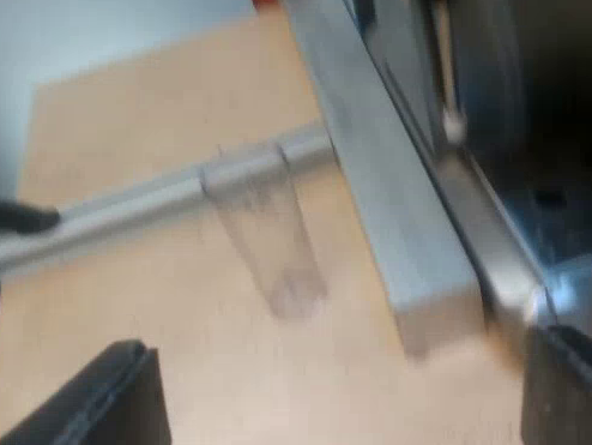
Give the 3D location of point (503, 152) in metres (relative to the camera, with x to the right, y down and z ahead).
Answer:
(0.130, -0.044, 0.452)

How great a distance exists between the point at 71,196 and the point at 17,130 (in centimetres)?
23.8

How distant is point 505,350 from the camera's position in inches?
16.69

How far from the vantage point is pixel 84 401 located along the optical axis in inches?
3.74

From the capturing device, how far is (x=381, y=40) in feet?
1.826

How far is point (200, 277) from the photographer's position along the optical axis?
53.0cm

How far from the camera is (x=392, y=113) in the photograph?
0.519 metres

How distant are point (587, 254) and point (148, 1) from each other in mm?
571

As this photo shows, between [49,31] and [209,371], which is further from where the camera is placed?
[49,31]

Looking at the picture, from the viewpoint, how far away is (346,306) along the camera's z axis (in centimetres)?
47.7

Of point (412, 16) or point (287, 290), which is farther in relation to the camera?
point (287, 290)

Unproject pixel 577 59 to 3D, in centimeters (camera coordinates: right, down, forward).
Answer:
(17.0, -9.9, 43.8)

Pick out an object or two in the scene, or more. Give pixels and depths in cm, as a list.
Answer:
- metal rail [127, 206]: 58.0 cm

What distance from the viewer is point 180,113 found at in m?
0.682

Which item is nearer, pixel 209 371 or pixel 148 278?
pixel 209 371

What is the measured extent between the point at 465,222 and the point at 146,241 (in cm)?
26.0

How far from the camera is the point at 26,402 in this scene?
49.2cm

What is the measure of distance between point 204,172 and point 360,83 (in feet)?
0.584
